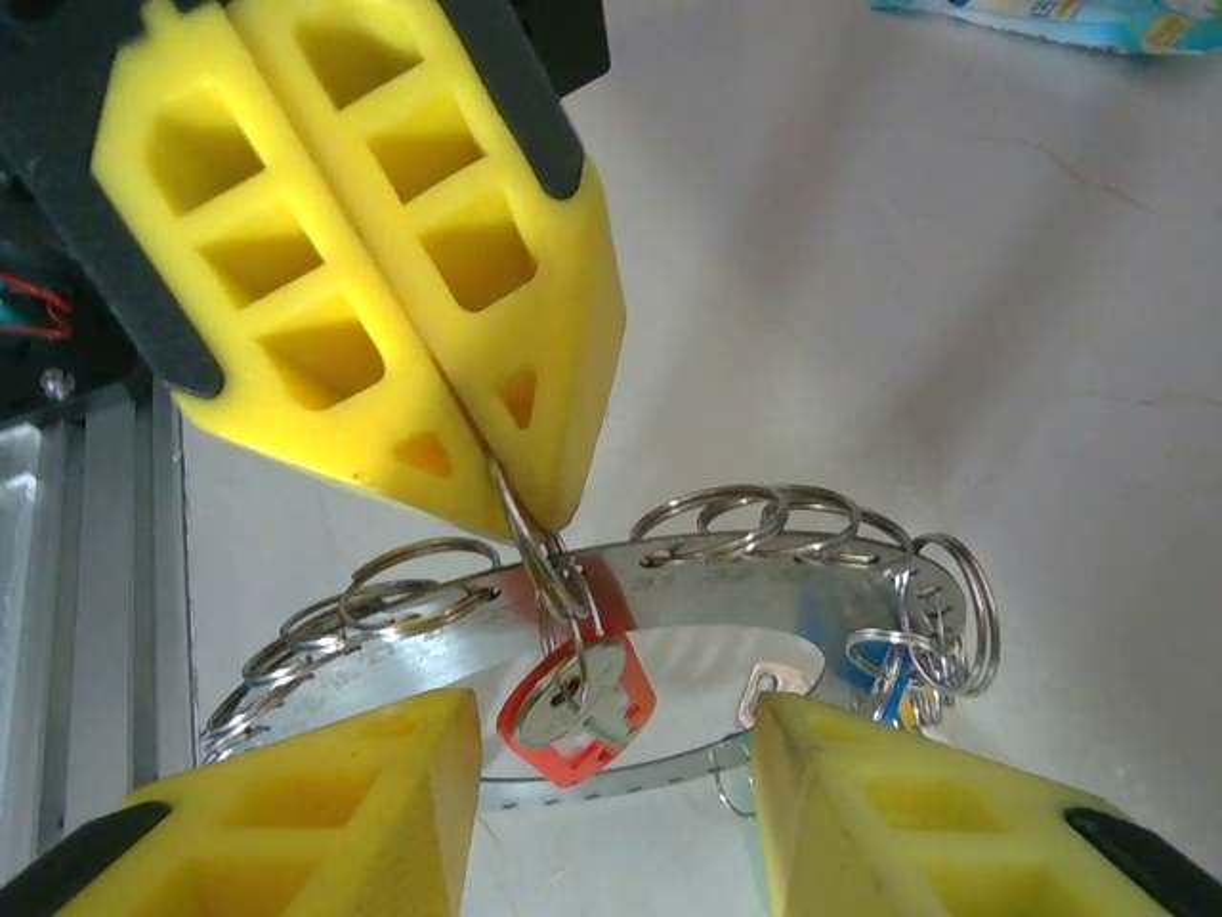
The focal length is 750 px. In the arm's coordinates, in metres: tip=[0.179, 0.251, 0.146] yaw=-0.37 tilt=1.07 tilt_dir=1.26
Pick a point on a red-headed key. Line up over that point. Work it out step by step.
Red-headed key: pixel (575, 713)
Spot straight below the gripper: (665, 861)
Error right in the picture ≈ -0.010 m
Error up in the picture ≈ 0.009 m
Picture right, in the arm's axes = (cos(yaw), sin(yaw)) = (cos(-0.37), sin(-0.37)) = (0.932, -0.362)
Picture up, in the arm's axes = (-sin(yaw), cos(yaw)) = (0.362, 0.932)
Move = error right · picture right + error up · picture up = -0.010 · (0.932, -0.362) + 0.009 · (0.362, 0.932) = (-0.006, 0.012) m
New position = tip + move = (0.179, 0.251) + (-0.006, 0.012) = (0.173, 0.263) m
Length of the move = √((-0.006)² + 0.012²) = 0.013 m
Already lined up (within 0.02 m)? 0.013 < 0.02, so yes
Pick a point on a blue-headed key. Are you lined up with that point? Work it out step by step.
Blue-headed key: pixel (886, 663)
Spot straight below the gripper: (665, 861)
Error right in the picture ≈ 0.044 m
Error up in the picture ≈ 0.020 m
Picture right, in the arm's axes = (cos(yaw), sin(yaw)) = (cos(-0.37), sin(-0.37)) = (0.932, -0.362)
Picture up, in the arm's axes = (-sin(yaw), cos(yaw)) = (0.362, 0.932)
Move = error right · picture right + error up · picture up = 0.044 · (0.932, -0.362) + 0.020 · (0.362, 0.932) = (0.048, 0.003) m
New position = tip + move = (0.179, 0.251) + (0.048, 0.003) = (0.227, 0.254) m
Length of the move = √(0.048² + 0.003²) = 0.048 m
Lined up (within 0.02 m)? 0.048 ≥ 0.02, so no
